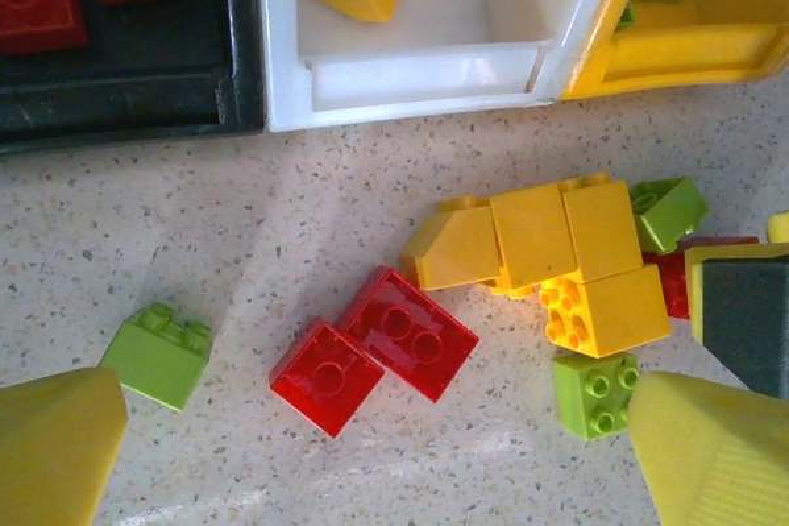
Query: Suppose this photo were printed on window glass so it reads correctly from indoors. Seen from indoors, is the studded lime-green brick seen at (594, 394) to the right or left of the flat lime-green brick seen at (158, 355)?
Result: right
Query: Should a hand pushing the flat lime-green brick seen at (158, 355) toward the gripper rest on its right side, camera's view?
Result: no
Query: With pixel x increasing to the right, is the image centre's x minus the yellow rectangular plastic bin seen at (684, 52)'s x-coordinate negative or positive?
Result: negative
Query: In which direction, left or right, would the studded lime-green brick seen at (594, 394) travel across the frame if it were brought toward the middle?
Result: left
